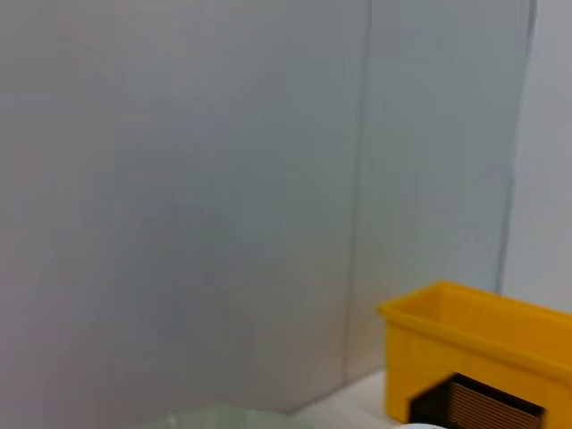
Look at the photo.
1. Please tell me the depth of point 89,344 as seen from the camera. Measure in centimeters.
Maybe 39.0 cm.
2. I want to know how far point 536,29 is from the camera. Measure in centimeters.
About 81.3 cm.
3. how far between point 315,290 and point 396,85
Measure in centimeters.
It comes to 24.0 cm.
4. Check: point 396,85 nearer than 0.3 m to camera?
No
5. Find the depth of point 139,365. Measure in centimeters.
Depth: 42.3 cm.
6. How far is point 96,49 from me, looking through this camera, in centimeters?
It's about 35.4 cm away.
